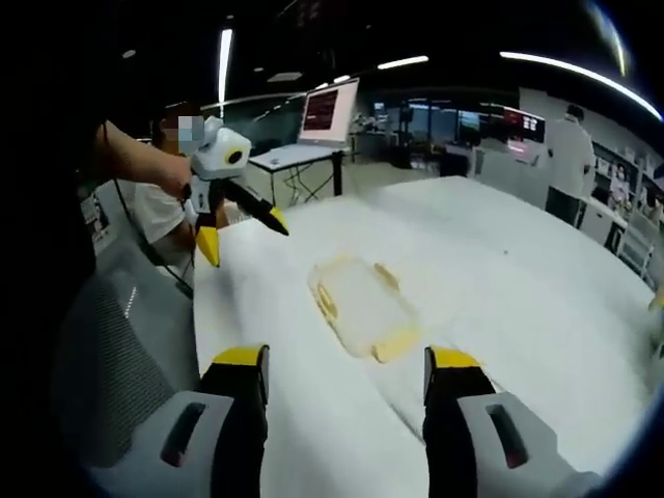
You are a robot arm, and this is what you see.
How far back from the lens is the spot at pixel (451, 298) in cm? around 30.0 cm
How far back from the lens is the spot at pixel (356, 75) in cm? around 440.9 cm
How far back from the lens is the lit monitor at (330, 109) in cm? around 66.0 cm
How far back from the lens is the spot at pixel (242, 352) in cm? around 9.1 cm
How far back from the lens is the spot at pixel (281, 429) in cm? around 15.9 cm
How far back from the lens is the spot at pixel (250, 366) in cm? around 8.0 cm
